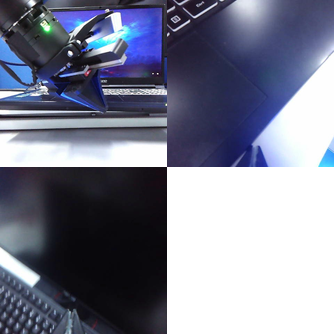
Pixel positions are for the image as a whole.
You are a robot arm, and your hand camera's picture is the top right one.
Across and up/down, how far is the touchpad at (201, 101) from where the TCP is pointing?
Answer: left 31 millimeters, up 26 millimeters
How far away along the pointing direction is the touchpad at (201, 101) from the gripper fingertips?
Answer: about 11 millimeters
